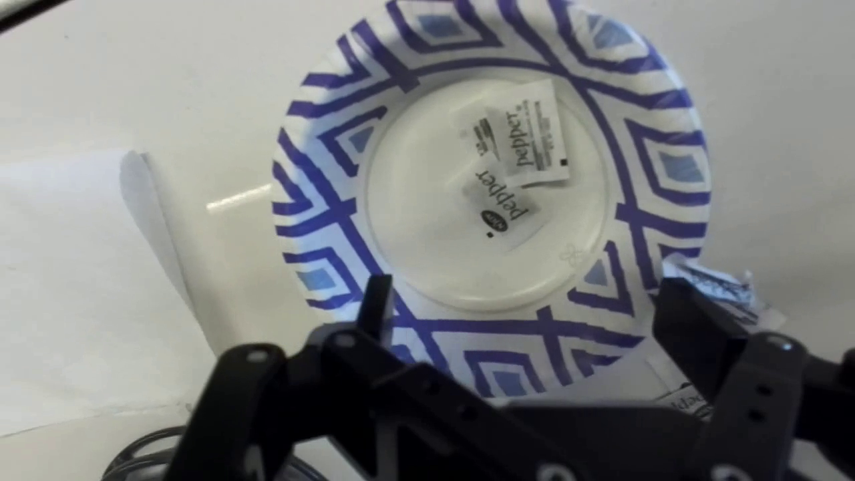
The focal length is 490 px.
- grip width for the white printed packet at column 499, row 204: 20 millimetres
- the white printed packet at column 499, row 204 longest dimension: 39 millimetres
